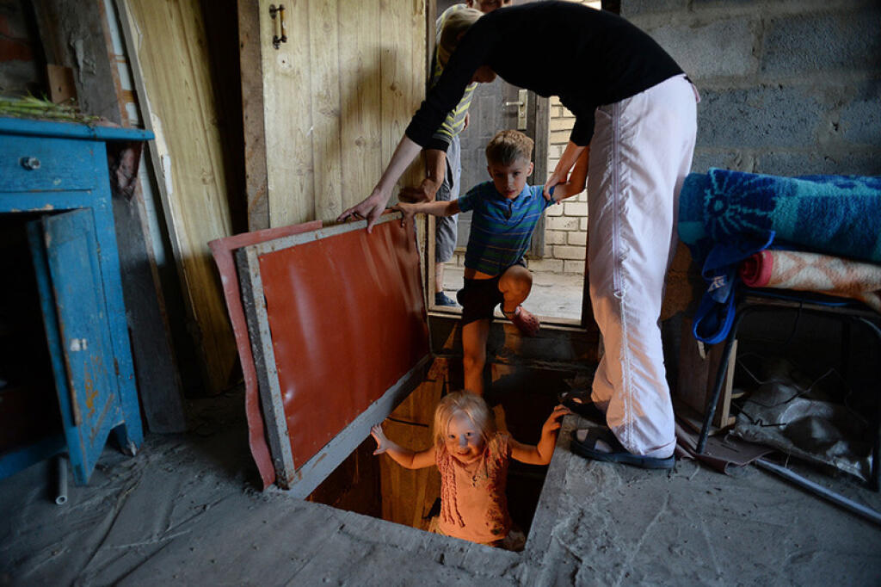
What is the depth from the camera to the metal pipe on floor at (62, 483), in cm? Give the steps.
Edges: (62, 456), (60, 505)
Physical size parallel to the image plane ≈ 16.8 cm
Size in the image = sqrt((62 - 60)^2 + (505 - 456)^2) = 49 px
Focal length ≈ 480 px
Depth = focal length * physical size / size in the image = 480 * 16.8 / 49 = 164.6 cm
